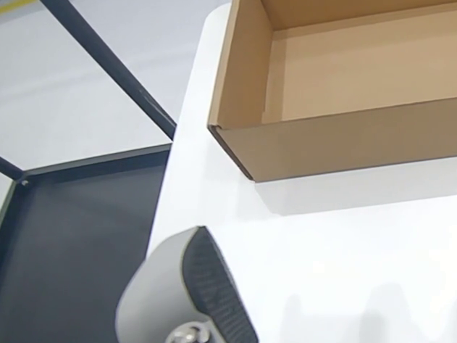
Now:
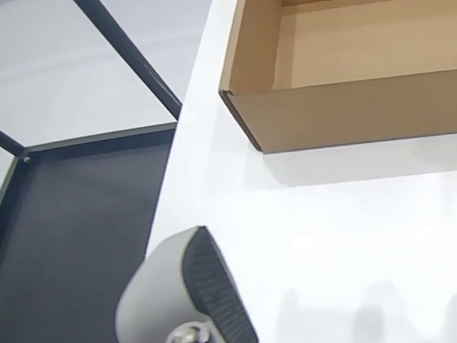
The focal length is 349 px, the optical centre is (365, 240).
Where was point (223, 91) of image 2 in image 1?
[212, 126]
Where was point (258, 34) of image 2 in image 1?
[248, 63]
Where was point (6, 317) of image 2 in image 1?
[6, 342]
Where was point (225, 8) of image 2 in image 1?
[217, 33]
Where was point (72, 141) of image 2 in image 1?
[69, 164]
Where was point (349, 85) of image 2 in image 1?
[338, 117]
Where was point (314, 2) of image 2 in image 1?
[305, 26]
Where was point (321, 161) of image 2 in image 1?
[314, 188]
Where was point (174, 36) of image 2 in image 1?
[171, 53]
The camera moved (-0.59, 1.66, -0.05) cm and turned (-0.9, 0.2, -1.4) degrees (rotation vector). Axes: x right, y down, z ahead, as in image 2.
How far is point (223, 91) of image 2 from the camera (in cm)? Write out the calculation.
Match in image 1: (212, 126)
Lens distortion: small
With the camera's turn undone = (212, 126) rotated by (0.9, -0.2, 1.4) degrees = (213, 116)
Parallax in y = 116 - 91 = 25 px
Pixels from centre = 116 - 240 = -124 px
Depth = (focal length * move down - pixels from centre * move ahead) / parallax = (349 * 1.66 - (-124) * (-0.05)) / 25 = (579.34 - 6.2) / 25 = 573.14 / 25 = 22.9 cm
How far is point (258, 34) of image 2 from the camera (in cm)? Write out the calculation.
Match in image 1: (248, 63)
Lens distortion: too large to triangulate
Depth ~ 28.6 cm
